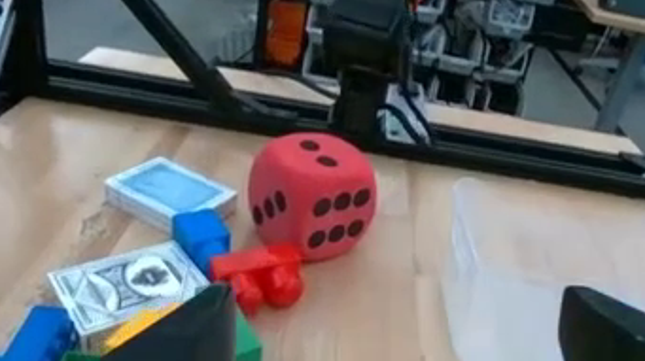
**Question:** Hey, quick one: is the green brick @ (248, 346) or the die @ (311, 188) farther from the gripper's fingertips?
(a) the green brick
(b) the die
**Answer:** b

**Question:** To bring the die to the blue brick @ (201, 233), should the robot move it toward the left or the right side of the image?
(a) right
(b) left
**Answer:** b

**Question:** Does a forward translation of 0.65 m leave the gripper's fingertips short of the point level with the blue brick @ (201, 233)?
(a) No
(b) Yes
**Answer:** a

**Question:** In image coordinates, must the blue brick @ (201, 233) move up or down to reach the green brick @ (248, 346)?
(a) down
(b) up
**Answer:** a

